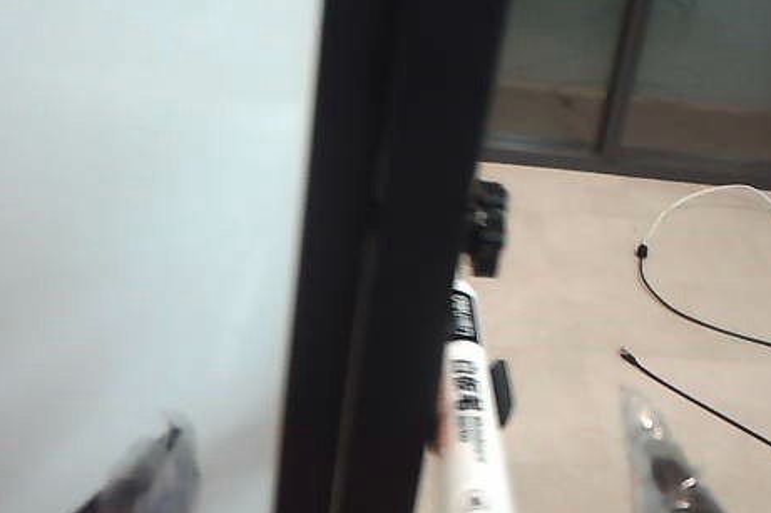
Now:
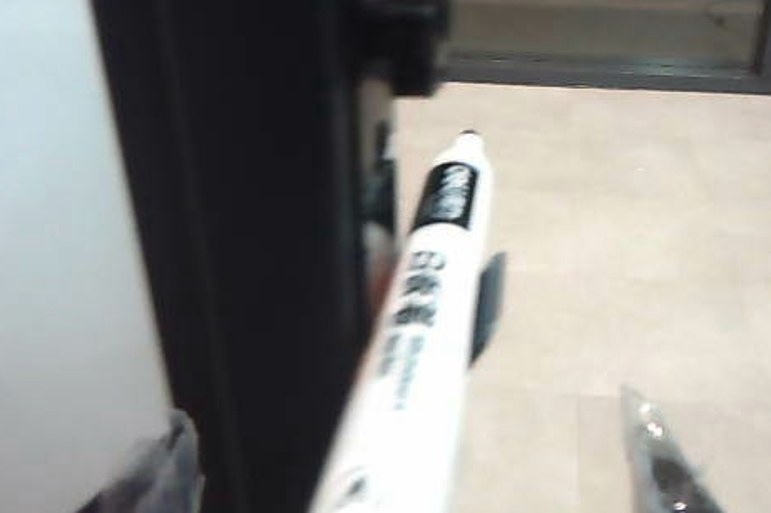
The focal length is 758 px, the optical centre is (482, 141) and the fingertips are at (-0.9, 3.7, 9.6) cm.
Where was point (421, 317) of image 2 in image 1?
[473, 405]
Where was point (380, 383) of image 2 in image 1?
[465, 444]
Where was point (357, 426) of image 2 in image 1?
[460, 469]
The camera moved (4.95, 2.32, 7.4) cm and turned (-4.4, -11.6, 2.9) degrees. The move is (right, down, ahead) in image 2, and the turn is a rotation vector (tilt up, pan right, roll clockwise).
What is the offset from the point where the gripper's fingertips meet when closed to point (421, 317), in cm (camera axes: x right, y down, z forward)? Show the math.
Same point in image 1: (473, 405)
Lens distortion: small
Corrected for the turn = (473, 405) rotated by (4.4, 11.6, -2.9) degrees = (639, 342)
Disparity in x = 639 − 421 = 218 px
Pixels from centre = 639 − 482 = 157 px
Depth = (focal length × move right − pixels from centre × move ahead) / disparity = (758 × 4.95 − 157 × 7.4) / 218 = (3752.1 − 1161.8) / 218 = 2590.3 / 218 = 11.9 cm
Right of the camera = (x − centre x) × depth / focal length = (421 − 482) × 11.9 / 758 = -1.0 cm
Down from the camera = (y − centre y) × depth / focal length = (317 − 141) × 11.9 / 758 = 2.8 cm
Offset = (right, down, depth) − fingertips = (-1.0, 2.8, 11.9) − (-0.9, 3.7, 9.6) = (-0.1, -0.9, 2.3) cm
Is that point where the fingertips would close? no
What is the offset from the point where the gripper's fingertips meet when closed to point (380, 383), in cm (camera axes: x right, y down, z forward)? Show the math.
Same point in image 1: (465, 444)
Lens distortion: small
Corrected for the turn = (465, 444) rotated by (4.4, 11.6, -2.9) degrees = (632, 380)
Disparity in x = 632 − 380 = 252 px
Pixels from centre = 632 − 482 = 150 px
Depth = (focal length × move right − pixels from centre × move ahead) / disparity = (758 × 4.95 − 150 × 7.4) / 252 = (3752.1 − 1110) / 252 = 2642.1 / 252 = 10.5 cm
Right of the camera = (x − centre x) × depth / focal length = (380 − 482) × 10.5 / 758 = -1.4 cm
Down from the camera = (y − centre y) × depth / focal length = (383 − 141) × 10.5 / 758 = 3.4 cm
Offset = (right, down, depth) − fingertips = (-1.4, 3.4, 10.5) − (-0.9, 3.7, 9.6) = (-0.5, -0.3, 0.9) cm
Is that point where the fingertips would close? maybe
